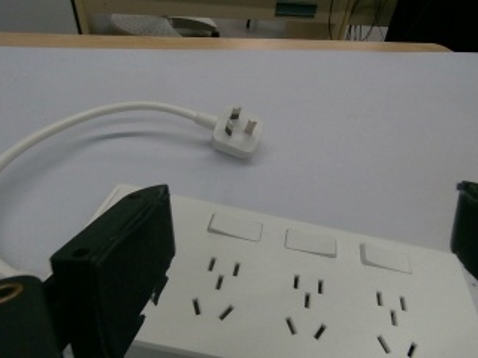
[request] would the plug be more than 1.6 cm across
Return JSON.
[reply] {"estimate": true}
